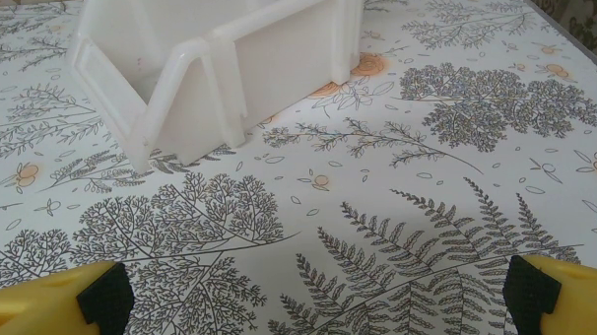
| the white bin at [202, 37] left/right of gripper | left |
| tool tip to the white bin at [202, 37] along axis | 11 centimeters |
